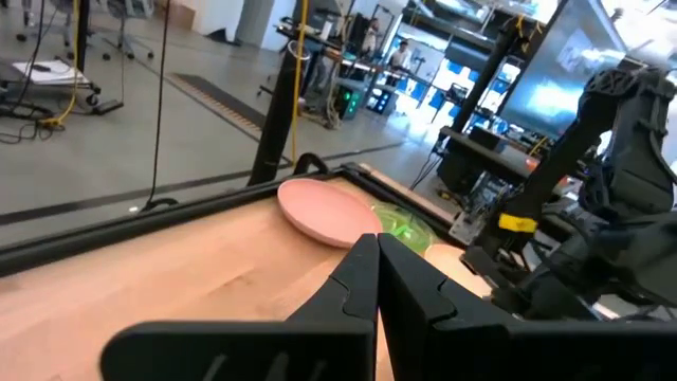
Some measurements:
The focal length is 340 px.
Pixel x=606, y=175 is 10.5 inches above the tabletop.
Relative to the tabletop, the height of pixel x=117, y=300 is 0.0 inches.
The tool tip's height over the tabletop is 9.3 inches.
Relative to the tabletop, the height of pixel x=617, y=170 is 10.8 inches.
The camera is 11.6 inches above the tabletop.
